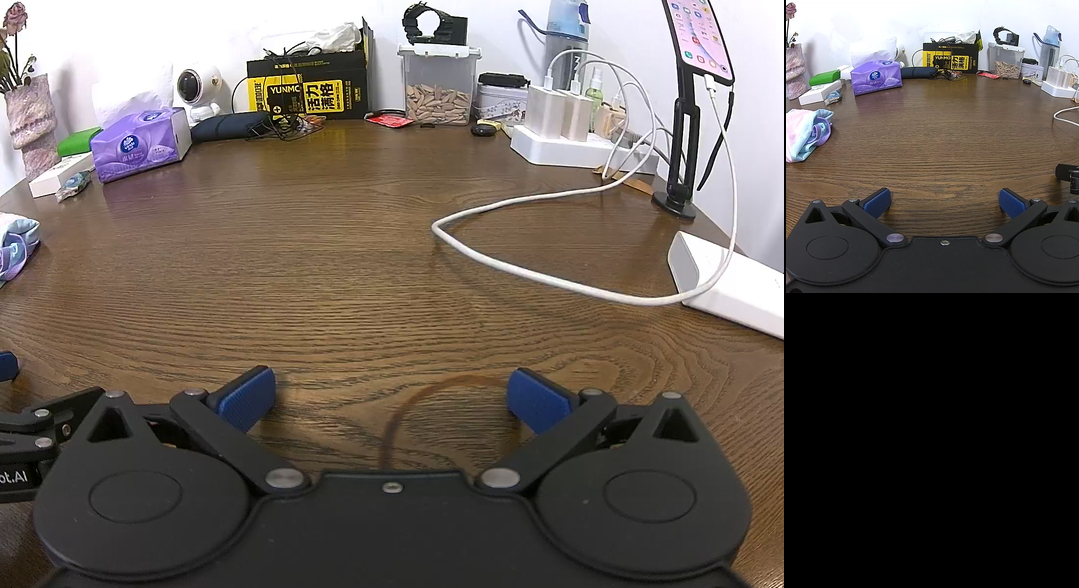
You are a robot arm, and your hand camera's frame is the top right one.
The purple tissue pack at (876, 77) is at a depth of 38.2 cm.
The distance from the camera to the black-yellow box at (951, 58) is 50.5 cm.
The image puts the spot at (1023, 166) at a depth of 17.6 cm.
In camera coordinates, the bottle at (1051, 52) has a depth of 46.3 cm.
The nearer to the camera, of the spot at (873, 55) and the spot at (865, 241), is the spot at (865, 241).
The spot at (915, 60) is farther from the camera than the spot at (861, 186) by 41.0 cm.
